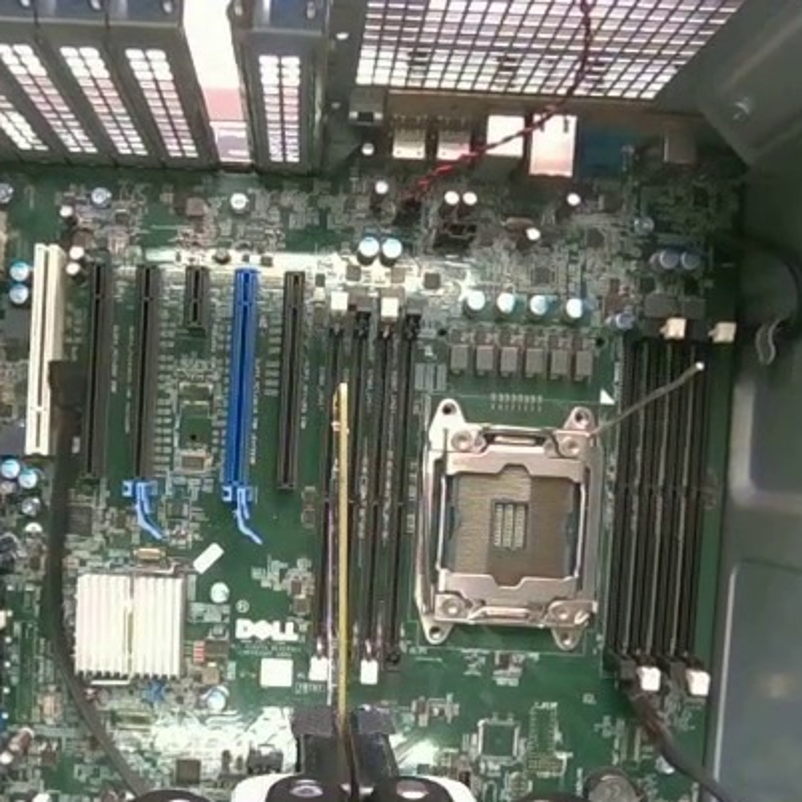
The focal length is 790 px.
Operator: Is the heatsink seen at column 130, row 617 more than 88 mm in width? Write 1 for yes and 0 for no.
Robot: 0
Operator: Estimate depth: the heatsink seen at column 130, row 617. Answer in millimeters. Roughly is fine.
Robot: 331
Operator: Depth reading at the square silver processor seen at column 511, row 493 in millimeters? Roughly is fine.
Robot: 331
